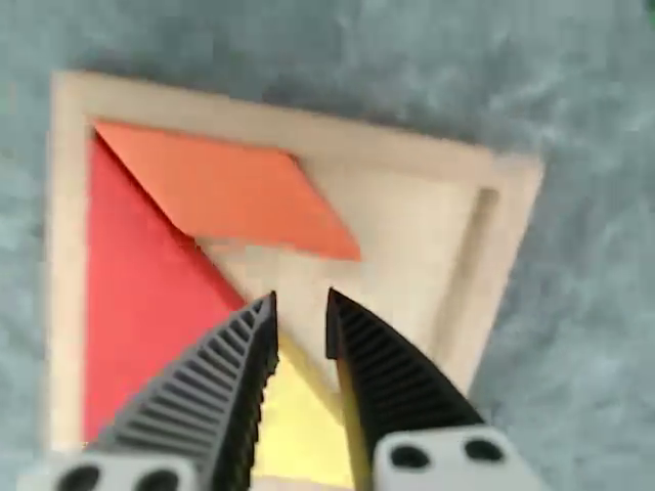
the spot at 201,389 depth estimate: 90 mm
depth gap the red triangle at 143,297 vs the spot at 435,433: 74 mm
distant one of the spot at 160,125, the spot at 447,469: The spot at 160,125
